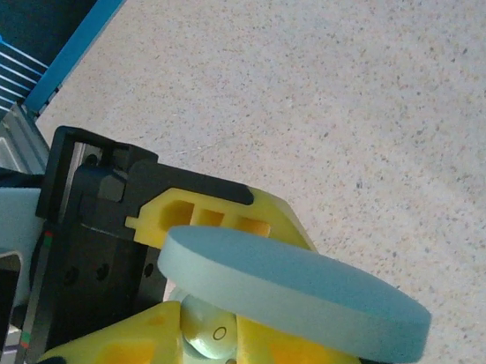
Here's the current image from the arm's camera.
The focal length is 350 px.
Wedging a spacer between the lid seen at (301,294) and the pale earbud seen at (217,330), should it be placed just left or right of the pale earbud seen at (217,330) in the image?
[A] right
[B] left
[A] right
To drag the lid seen at (301,294) away from the pale earbud seen at (217,330), should I pull it leftward in the picture?
[A] yes
[B] no
[B] no
